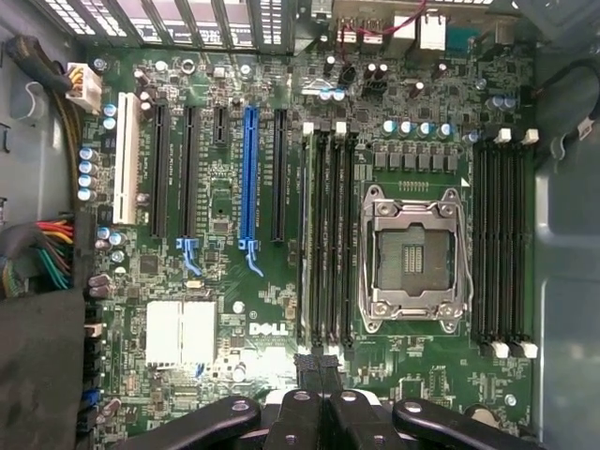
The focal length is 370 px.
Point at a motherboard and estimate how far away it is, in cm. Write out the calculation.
Pixel: (313, 202)
Opposite edges: (96, 248), (531, 245)
Size in the image = √((531 - 96)² + (248 - 245)²) = 435 px
True size ≈ 30.4 cm
Depth = focal length × true size / size in the image = 370 × 30.4 / 435 = 25.9 cm
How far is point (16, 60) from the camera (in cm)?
19.0
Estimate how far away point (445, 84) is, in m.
0.267
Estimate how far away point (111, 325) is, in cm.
24.9
